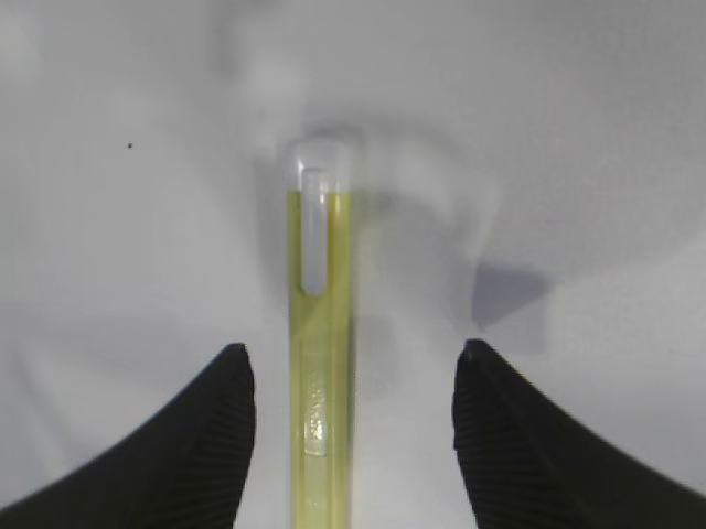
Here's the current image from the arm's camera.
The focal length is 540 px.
Pointing the fingers straight at the yellow-green plastic pen at x=321, y=363 calls for a shift of 0.7 centimeters left and 1.6 centimeters down.
The z-distance from the camera to the yellow-green plastic pen at x=321, y=363 is 14.4 centimeters.
